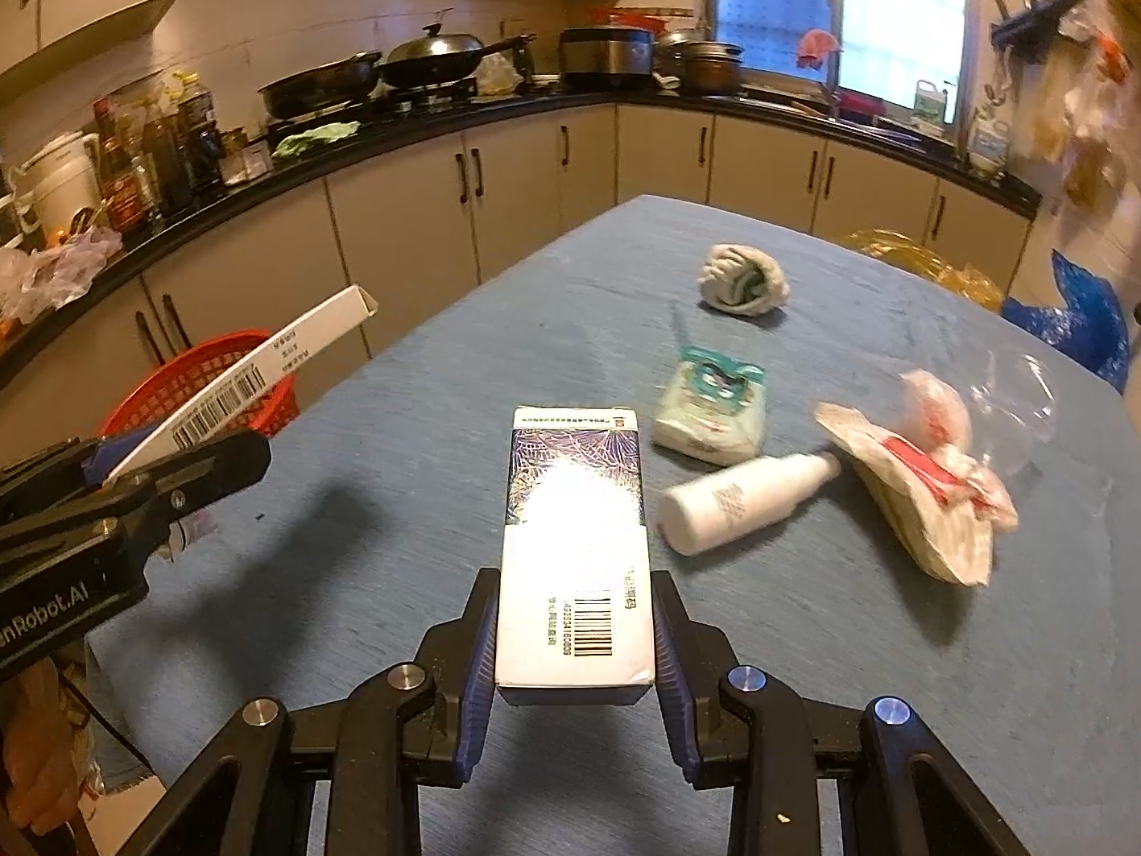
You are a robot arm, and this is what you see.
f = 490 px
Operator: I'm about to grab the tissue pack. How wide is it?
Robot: Approximately 0.056 m
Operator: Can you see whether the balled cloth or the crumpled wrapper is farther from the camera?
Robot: The balled cloth
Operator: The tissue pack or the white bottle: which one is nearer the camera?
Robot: The white bottle
